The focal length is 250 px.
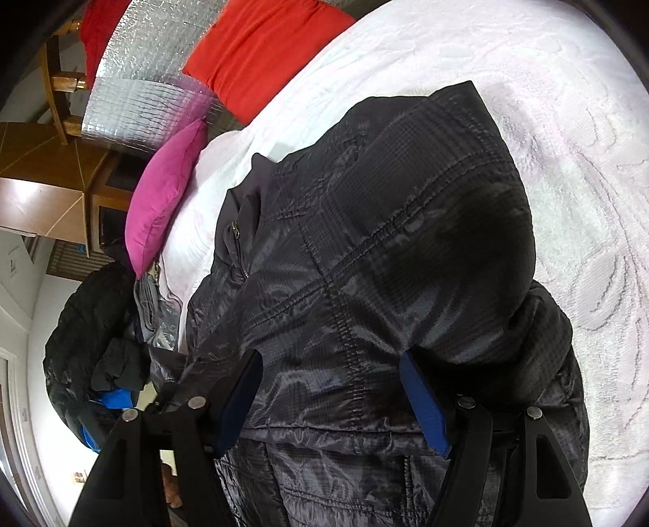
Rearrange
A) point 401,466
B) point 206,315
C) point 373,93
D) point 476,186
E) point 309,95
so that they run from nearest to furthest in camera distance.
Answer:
point 476,186 < point 401,466 < point 373,93 < point 309,95 < point 206,315

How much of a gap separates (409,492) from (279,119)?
0.479 m

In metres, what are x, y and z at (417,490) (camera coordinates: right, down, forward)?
(0.047, 0.108, 0.092)

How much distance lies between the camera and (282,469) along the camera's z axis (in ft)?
0.575

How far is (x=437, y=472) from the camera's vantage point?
0.088 meters

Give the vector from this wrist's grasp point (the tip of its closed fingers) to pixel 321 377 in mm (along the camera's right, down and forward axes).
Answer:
(-5, 22, 22)

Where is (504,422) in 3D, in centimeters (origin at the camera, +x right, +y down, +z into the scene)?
(6.4, 5.0, 6.4)

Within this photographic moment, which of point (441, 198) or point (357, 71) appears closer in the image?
point (441, 198)

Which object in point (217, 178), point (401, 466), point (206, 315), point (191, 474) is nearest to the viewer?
point (191, 474)

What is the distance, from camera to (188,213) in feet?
1.588

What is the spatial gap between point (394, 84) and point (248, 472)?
0.438 meters

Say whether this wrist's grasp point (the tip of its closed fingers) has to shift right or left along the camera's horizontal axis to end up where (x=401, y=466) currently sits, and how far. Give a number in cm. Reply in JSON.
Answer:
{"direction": "right", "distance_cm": 3.8}

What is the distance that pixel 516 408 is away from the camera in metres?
0.069

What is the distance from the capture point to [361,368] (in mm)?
133

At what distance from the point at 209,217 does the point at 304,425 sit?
0.458 metres

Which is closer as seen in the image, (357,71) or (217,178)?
(357,71)

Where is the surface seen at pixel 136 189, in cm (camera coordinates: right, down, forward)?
(-55.1, -27.8, 52.3)

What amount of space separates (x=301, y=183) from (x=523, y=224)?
184 millimetres

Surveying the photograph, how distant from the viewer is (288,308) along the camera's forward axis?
7.05 inches

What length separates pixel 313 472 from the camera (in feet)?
0.489

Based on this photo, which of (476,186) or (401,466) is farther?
(401,466)

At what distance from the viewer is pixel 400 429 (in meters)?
0.106

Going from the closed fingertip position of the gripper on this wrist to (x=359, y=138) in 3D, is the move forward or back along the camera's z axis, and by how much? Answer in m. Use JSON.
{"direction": "forward", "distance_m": 0.029}

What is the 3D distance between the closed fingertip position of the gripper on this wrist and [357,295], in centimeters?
3.5

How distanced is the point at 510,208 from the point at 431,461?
0.118m

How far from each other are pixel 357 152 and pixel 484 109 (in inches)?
3.78

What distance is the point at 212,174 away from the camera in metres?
0.441
